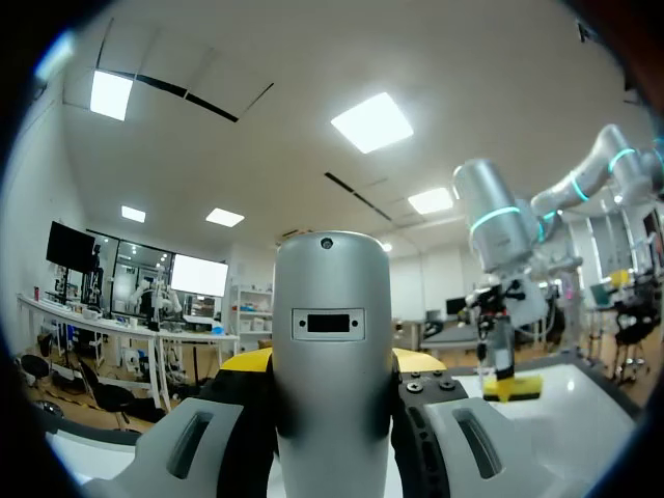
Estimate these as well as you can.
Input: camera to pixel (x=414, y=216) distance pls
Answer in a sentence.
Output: From the viewpoint of this photo, pixel (x=414, y=216) is 3.787 m away.
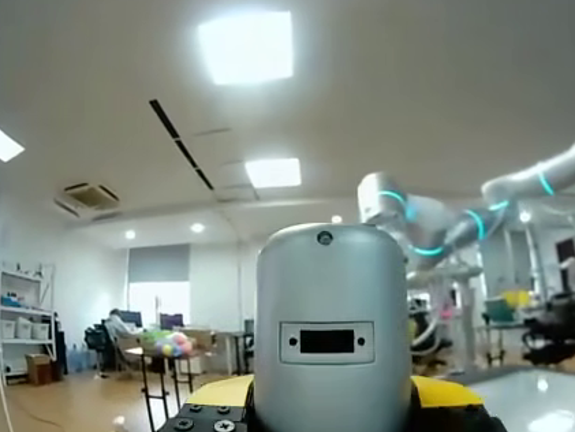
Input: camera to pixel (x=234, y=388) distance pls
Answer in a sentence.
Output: From the viewpoint of this photo, pixel (x=234, y=388) is 0.089 m away.
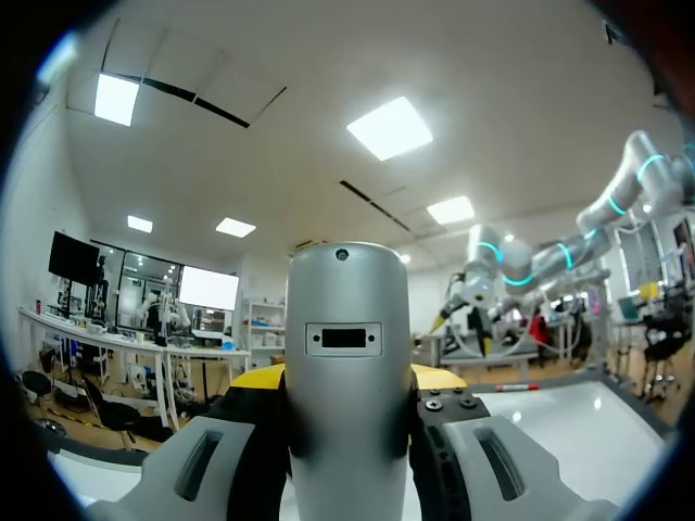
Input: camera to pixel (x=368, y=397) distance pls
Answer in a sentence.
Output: From the viewpoint of this photo, pixel (x=368, y=397) is 0.068 m away.
